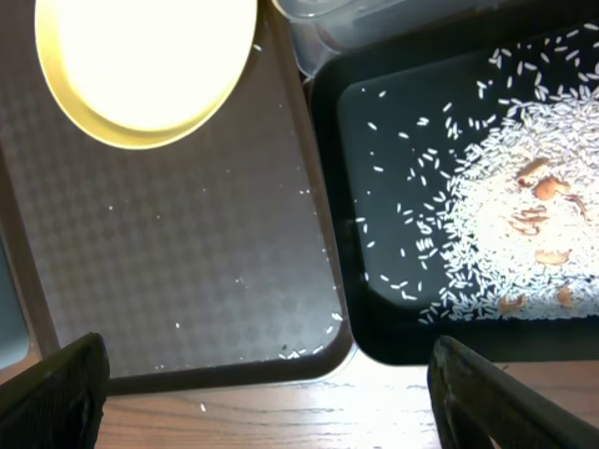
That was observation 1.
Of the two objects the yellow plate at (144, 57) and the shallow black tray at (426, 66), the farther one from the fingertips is the yellow plate.
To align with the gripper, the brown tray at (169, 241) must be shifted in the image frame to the right.
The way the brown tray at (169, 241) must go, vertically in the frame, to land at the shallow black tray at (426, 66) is up.
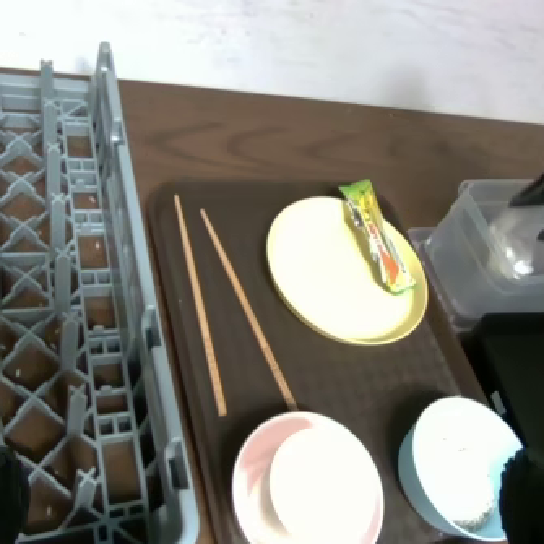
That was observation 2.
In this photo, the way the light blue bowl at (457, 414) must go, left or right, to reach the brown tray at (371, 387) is left.
